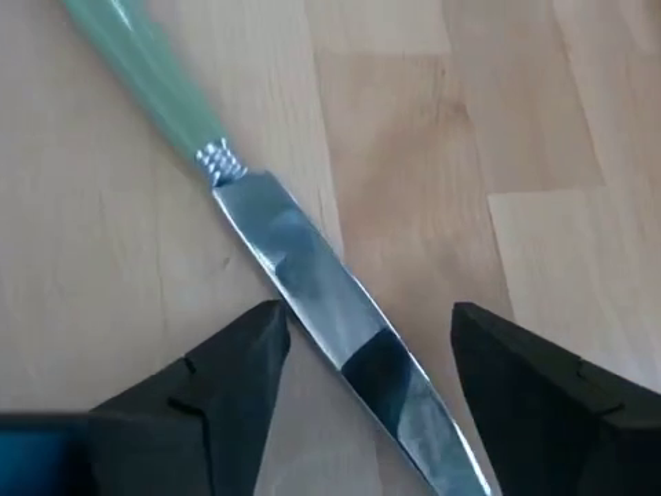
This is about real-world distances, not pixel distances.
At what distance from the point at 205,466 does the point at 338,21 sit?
11.0 cm

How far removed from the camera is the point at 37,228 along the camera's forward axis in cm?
9.6

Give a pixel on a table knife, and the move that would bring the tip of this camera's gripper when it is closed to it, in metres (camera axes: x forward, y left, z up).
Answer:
(303,296), offset (-0.007, 0.016, 0.007)

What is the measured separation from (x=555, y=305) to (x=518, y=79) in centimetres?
6.7

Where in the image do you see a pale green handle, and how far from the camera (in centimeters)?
(145, 76), 10.5 centimeters

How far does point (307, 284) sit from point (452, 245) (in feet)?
0.126

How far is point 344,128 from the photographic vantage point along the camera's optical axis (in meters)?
0.117

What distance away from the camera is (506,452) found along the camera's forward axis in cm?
8.1

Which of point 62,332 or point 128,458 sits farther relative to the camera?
point 62,332

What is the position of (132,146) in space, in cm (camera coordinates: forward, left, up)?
(10.5, 4.7, 2.4)

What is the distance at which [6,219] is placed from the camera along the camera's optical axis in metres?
0.095

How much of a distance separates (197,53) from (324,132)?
1.49 inches

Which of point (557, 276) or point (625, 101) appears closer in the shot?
point (557, 276)

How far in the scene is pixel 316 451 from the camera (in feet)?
0.318

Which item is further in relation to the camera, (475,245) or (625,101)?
(625,101)

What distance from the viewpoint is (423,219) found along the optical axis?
113 millimetres

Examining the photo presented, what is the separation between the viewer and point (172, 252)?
0.341 ft

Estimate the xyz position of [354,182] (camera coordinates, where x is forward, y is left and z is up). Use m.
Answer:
(0.113, -0.006, 0.017)

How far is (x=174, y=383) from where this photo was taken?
65 millimetres
